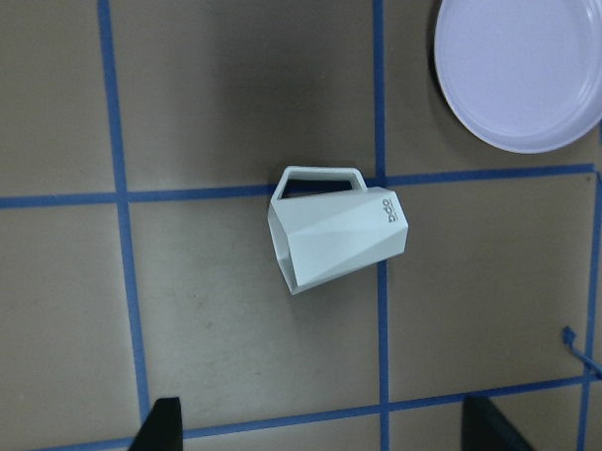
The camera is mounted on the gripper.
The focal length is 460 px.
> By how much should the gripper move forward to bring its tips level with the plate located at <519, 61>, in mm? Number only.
298
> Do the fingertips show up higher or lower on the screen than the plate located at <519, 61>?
lower
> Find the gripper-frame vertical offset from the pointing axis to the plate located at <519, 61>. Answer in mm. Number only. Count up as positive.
197
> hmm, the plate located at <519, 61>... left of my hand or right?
right
